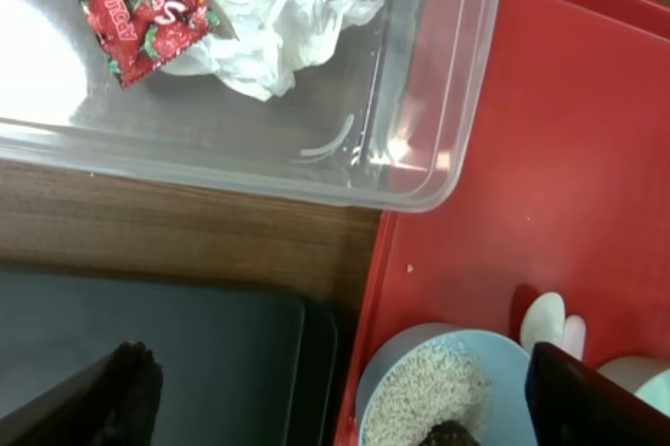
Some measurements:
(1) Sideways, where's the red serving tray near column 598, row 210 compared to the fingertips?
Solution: right: 18.1cm
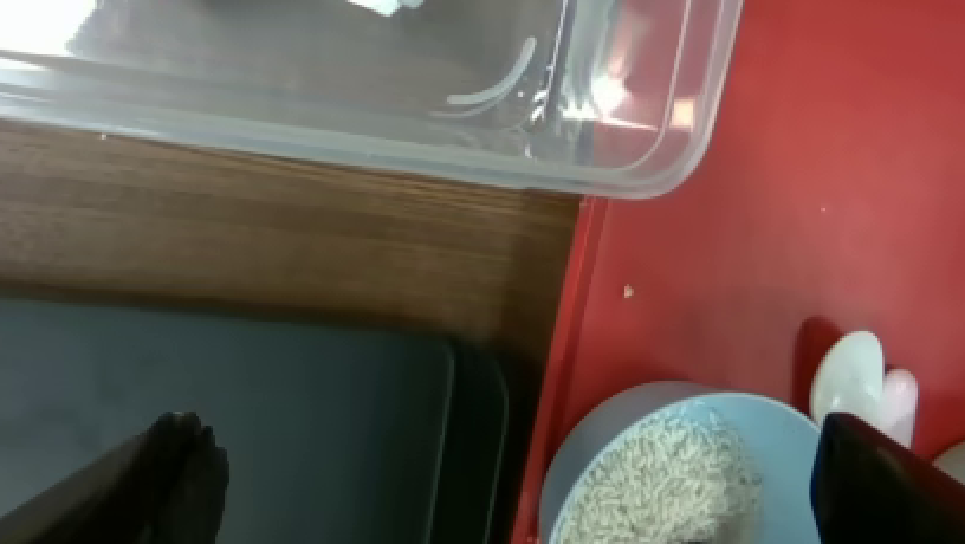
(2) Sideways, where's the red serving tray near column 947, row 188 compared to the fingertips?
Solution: right: 18.5cm
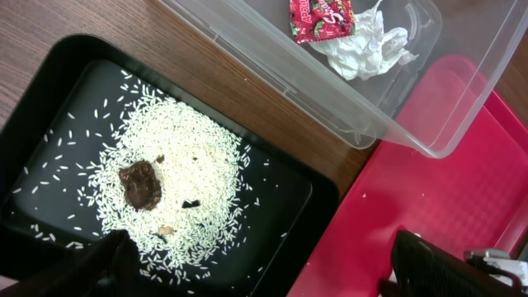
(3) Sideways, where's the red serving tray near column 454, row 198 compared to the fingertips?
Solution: right: 25.9cm
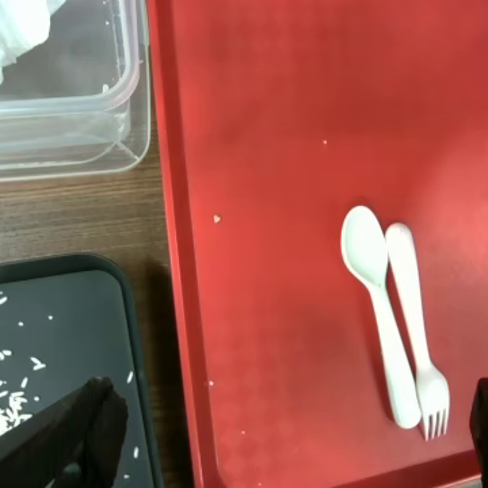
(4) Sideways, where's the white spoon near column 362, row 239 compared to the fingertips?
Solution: right: 4.3cm
